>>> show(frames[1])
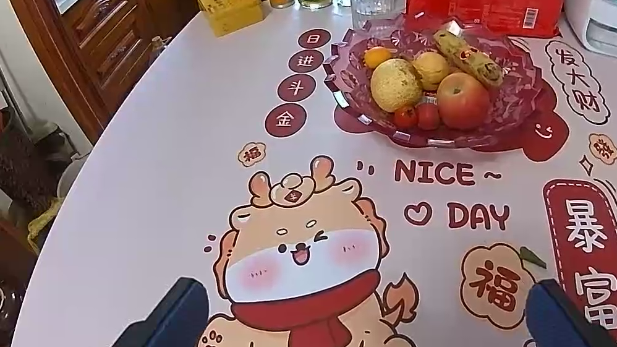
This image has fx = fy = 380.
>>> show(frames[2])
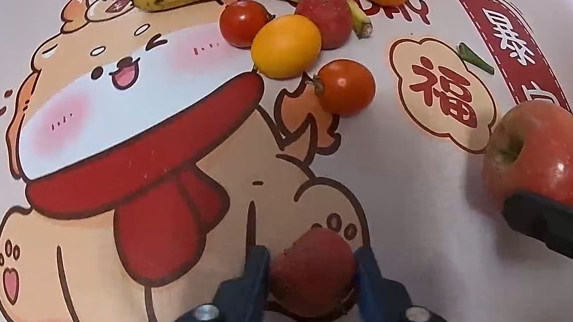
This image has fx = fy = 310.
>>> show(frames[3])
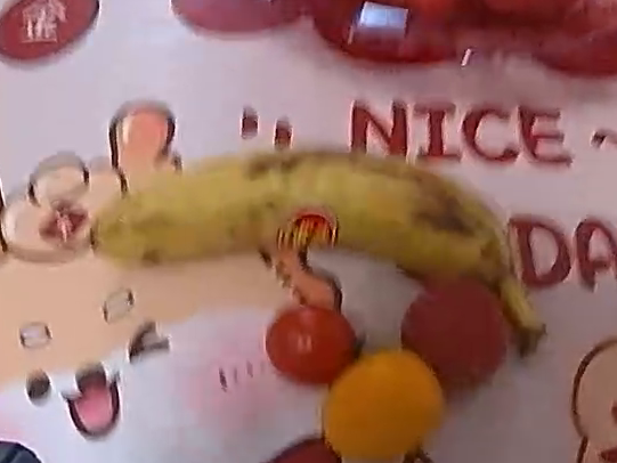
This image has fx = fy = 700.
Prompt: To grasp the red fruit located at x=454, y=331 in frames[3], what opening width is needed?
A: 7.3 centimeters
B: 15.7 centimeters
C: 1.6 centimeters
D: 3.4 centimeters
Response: D

